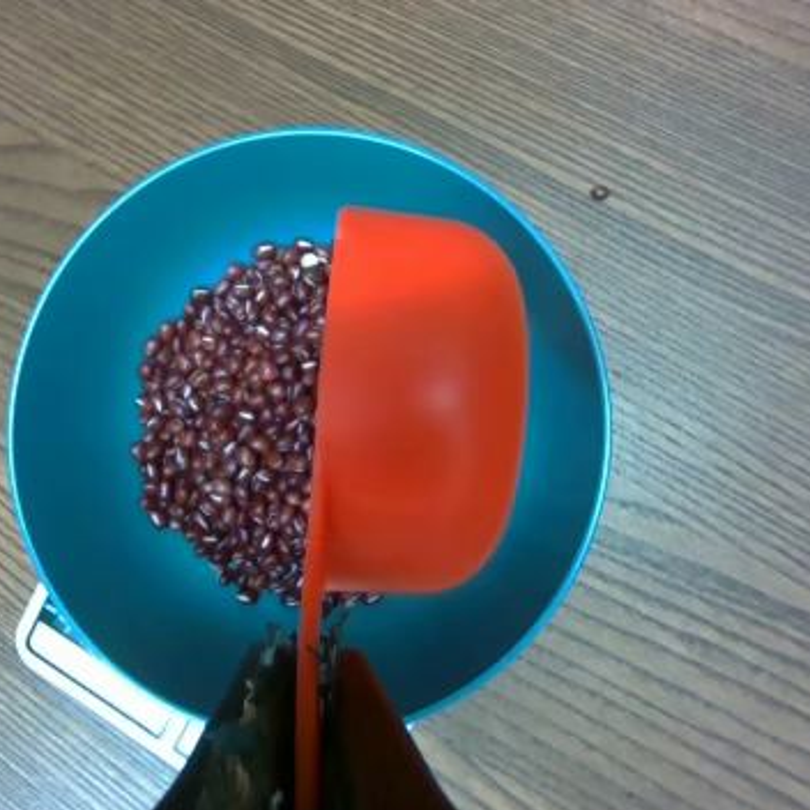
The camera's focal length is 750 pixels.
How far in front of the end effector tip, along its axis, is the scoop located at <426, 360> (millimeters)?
19 millimeters along the approach axis.

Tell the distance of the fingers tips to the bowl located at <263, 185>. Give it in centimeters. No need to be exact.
The bowl located at <263, 185> is 17 centimeters away.

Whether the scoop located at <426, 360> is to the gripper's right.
yes

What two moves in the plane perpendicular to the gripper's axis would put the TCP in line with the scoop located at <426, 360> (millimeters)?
It's 13 millimeters to the right and 37 millimeters up in the gripper's frame.

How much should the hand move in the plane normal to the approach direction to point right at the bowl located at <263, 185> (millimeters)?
The in-plane displacement from the gripper axis to the bowl located at <263, 185> amounts to 20 millimeters to the left and 39 millimeters up.

